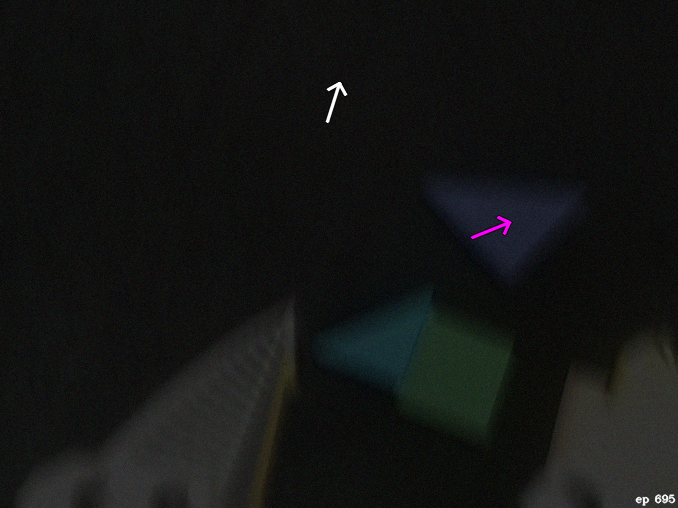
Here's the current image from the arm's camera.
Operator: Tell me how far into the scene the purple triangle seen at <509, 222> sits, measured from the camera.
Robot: around 17.9 cm
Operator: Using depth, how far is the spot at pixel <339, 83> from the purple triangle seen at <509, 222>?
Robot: around 8.2 cm
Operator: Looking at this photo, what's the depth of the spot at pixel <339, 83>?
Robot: around 18.0 cm
